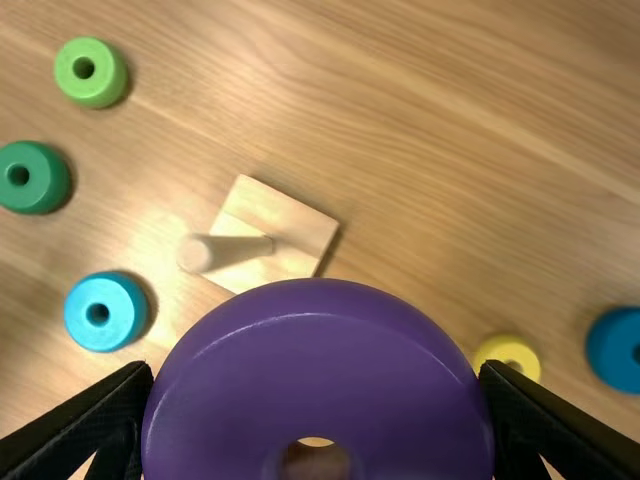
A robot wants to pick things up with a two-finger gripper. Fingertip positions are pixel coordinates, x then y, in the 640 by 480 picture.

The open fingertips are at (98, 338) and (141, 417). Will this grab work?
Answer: No

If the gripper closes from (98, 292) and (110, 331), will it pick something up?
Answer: No

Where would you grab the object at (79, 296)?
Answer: [[95, 260], [129, 358]]

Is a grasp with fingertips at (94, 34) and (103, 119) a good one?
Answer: Yes

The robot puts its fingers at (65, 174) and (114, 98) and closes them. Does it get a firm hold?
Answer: No

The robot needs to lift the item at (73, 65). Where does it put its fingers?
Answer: [[71, 114], [123, 40]]

